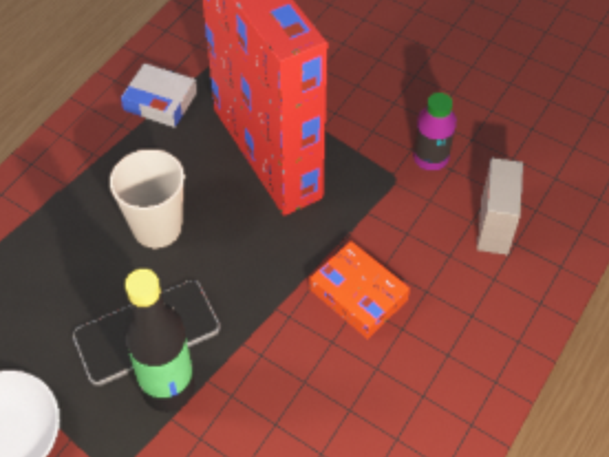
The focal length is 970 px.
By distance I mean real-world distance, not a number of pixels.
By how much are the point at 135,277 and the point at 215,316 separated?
0.242 m

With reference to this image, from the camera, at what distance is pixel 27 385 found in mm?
1084

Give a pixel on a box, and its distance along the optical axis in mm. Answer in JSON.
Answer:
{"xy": [159, 96], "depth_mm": 1302}

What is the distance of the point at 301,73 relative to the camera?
3.362ft

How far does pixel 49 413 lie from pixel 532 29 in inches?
33.56

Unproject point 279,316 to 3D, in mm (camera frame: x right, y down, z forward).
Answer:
(-30, 102, 1155)

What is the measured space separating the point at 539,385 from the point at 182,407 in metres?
0.395

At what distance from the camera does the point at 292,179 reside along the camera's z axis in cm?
117.6

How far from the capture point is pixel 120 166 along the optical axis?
1146 mm

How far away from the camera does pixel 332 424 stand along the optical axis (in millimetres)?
1084

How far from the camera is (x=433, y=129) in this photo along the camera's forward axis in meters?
1.205

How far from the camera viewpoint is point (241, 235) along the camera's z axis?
3.986ft

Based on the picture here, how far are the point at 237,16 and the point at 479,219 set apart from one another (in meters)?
0.403

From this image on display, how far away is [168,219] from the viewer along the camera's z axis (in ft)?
3.779

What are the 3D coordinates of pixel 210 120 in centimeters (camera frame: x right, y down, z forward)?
(-12.8, -14.8, 131.5)
